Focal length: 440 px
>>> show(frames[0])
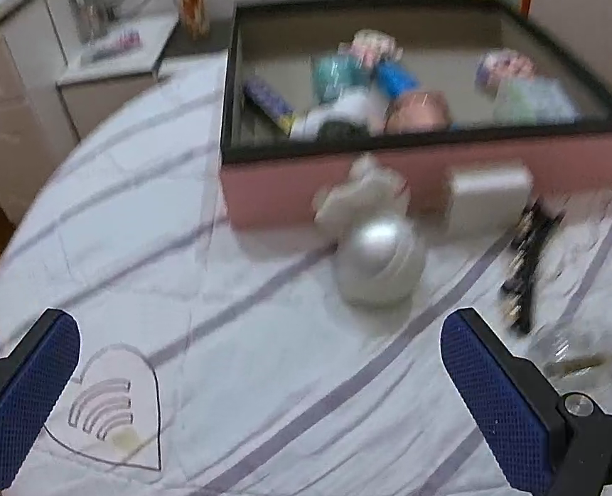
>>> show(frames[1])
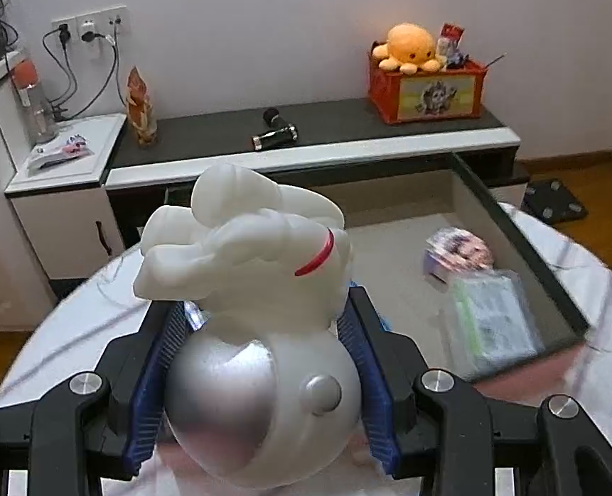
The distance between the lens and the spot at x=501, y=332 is 275 millimeters.
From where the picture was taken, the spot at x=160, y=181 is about 1035 millimeters away.
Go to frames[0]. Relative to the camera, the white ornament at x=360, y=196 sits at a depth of 212 millimeters.
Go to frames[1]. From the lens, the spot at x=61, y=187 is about 987 millimeters away.
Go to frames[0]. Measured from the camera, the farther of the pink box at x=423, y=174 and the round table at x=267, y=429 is the pink box.
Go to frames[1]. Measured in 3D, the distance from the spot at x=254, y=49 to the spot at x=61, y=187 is 692 millimeters.
